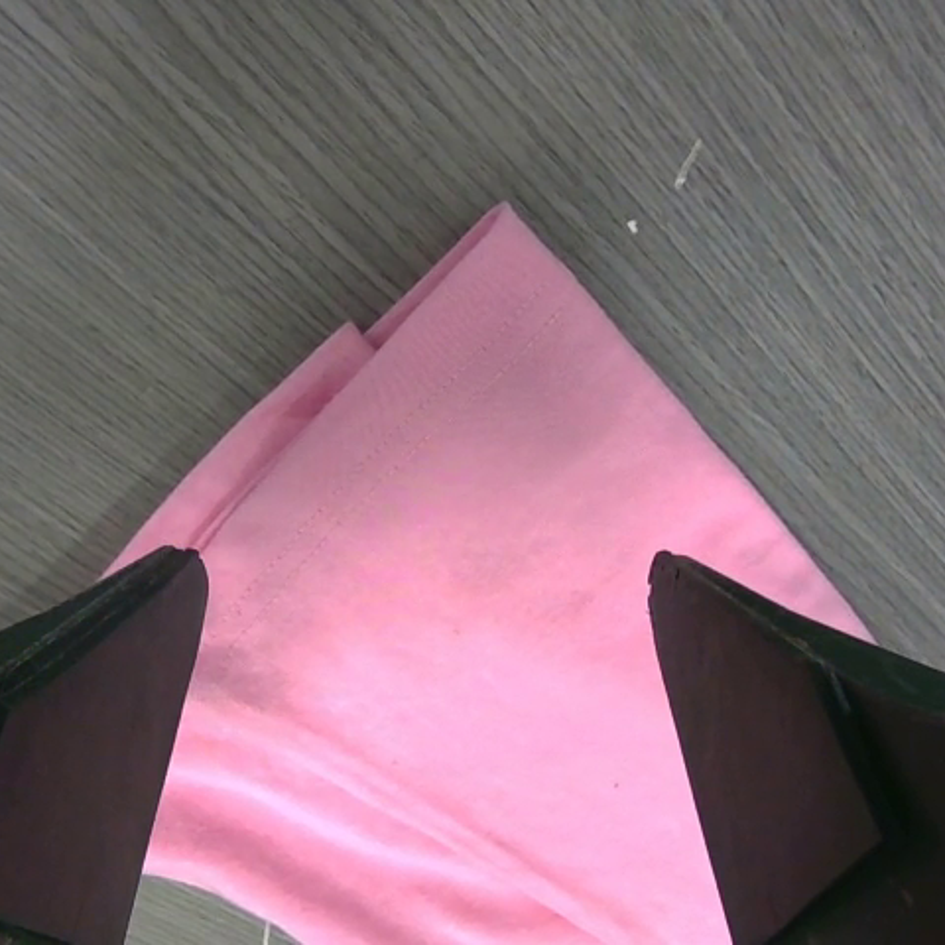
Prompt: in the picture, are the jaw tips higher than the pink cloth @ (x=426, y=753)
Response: yes

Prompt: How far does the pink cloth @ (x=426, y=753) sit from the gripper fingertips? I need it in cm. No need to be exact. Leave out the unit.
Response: 9

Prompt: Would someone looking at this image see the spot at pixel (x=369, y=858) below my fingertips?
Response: yes

